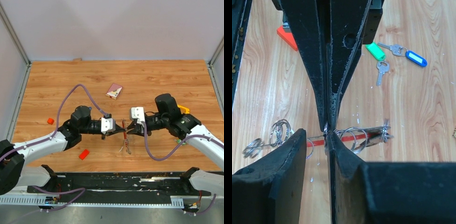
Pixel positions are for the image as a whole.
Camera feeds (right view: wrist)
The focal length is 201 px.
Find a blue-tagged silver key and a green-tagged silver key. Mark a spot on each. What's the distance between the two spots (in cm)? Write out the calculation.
Blue-tagged silver key: pixel (414, 58), depth: about 39.3 cm
Green-tagged silver key: pixel (374, 51), depth: about 38.7 cm
Offset in the image plane: about 8.1 cm
Depth offset = 39.3 - 38.7 = 0.6 cm
Straight-line distance = sqrt(offset in the image plane^2 + depth offset^2) = sqrt(8.1^2 + 0.6^2) = 8.1 cm
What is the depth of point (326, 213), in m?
0.307
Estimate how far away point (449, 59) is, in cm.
41.7
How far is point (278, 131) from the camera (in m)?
0.326
